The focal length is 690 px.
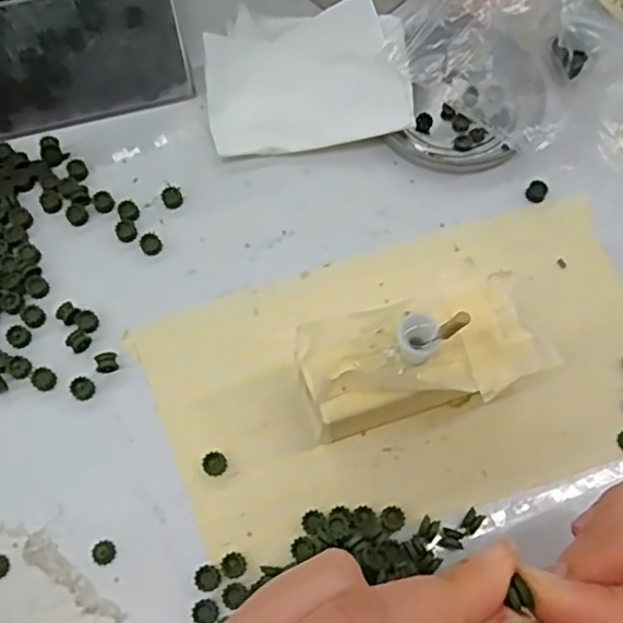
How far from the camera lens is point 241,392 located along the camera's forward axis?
0.269 meters

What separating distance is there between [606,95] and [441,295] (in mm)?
147

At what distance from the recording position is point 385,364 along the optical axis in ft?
0.781

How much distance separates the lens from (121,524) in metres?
0.252

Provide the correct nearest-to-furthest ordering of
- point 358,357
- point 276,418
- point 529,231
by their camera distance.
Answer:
point 358,357
point 276,418
point 529,231

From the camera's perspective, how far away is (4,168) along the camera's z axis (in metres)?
0.305

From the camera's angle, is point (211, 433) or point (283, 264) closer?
point (211, 433)

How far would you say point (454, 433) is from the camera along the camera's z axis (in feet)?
0.862

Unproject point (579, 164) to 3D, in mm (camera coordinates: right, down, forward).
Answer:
(118, -65, 301)

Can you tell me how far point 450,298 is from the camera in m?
0.248

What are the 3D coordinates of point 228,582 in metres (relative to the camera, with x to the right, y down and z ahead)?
(-0.029, 0.096, 0.242)

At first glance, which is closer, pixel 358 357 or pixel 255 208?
pixel 358 357

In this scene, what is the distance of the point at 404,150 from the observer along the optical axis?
0.311m

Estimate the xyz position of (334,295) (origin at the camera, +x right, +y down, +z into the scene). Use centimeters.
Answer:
(0.9, -0.7, 28.4)

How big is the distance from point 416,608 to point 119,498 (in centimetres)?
14.2

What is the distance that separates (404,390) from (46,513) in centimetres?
14.0

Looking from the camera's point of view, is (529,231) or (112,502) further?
(529,231)

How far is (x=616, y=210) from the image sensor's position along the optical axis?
293 millimetres

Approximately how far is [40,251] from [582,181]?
0.235m

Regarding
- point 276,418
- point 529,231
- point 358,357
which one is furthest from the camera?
point 529,231

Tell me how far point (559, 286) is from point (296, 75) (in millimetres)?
150

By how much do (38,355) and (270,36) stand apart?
0.586 feet

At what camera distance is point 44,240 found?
0.295 m
